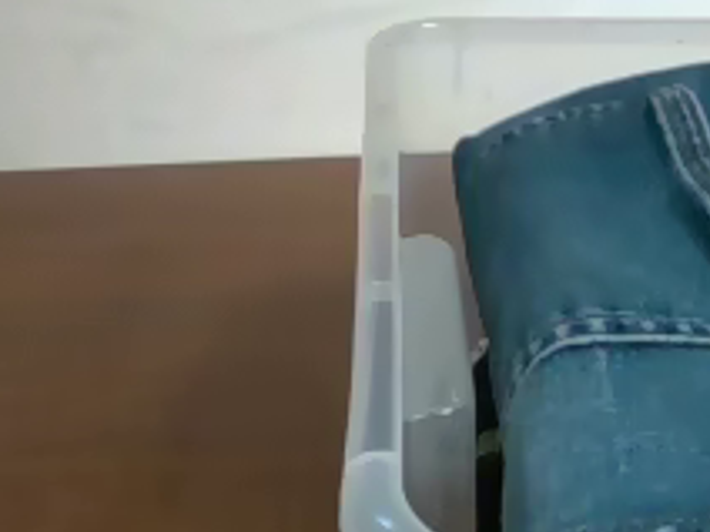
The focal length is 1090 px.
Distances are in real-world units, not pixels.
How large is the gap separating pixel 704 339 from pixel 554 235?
2.39 inches

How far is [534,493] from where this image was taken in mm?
226

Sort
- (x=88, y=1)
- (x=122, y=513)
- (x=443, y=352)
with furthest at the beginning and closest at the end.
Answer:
(x=88, y=1)
(x=122, y=513)
(x=443, y=352)

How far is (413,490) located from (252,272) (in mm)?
326

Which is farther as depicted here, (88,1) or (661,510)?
(88,1)

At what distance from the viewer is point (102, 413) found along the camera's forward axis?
40.9cm

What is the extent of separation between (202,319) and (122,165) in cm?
18.8

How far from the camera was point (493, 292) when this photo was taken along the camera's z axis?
0.950ft

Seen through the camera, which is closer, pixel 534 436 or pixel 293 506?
pixel 534 436

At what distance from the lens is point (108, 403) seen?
416 mm

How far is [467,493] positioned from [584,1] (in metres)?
0.433

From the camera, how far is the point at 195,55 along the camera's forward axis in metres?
0.605

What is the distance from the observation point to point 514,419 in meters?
0.244

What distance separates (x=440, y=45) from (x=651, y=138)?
3.15 inches

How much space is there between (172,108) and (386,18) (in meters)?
0.129

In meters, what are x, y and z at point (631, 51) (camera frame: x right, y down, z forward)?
(0.092, -0.072, 0.387)

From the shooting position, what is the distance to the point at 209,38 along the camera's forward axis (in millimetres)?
601

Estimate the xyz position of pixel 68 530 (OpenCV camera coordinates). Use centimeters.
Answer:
(-9.6, 8.8, 35.2)

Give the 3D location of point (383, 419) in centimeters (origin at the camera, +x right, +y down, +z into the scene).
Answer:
(0.4, 2.7, 18.9)

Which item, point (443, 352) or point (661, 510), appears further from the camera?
point (443, 352)

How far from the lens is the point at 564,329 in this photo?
0.840 ft

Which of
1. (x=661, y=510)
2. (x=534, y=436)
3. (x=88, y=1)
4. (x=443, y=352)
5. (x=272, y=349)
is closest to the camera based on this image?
(x=661, y=510)

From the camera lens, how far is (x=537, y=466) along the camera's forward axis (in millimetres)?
230
